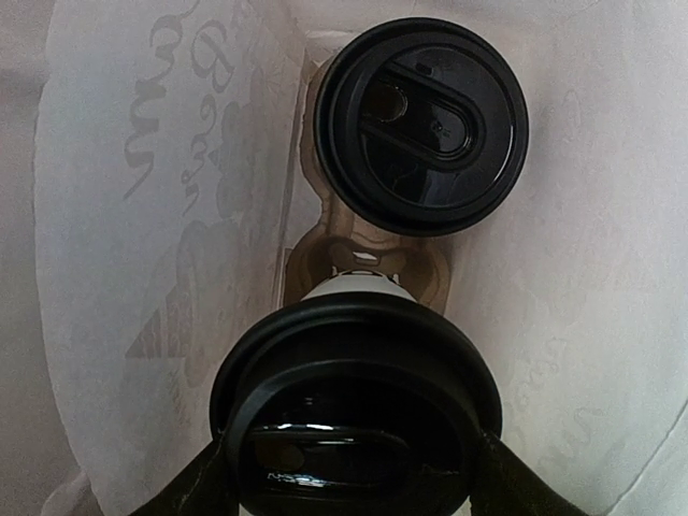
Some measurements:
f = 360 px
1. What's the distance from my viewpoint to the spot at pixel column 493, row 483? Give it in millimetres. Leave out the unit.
70
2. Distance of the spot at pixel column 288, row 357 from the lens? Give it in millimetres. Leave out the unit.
81
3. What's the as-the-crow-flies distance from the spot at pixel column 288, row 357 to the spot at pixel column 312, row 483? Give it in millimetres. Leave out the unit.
36
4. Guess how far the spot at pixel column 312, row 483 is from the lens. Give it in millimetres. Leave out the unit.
83
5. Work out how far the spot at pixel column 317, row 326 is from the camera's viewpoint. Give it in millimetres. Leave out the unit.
90
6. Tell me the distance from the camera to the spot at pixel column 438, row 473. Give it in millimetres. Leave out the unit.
81
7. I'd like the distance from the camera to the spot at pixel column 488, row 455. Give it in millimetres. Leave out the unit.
77
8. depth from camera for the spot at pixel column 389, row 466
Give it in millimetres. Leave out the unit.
81
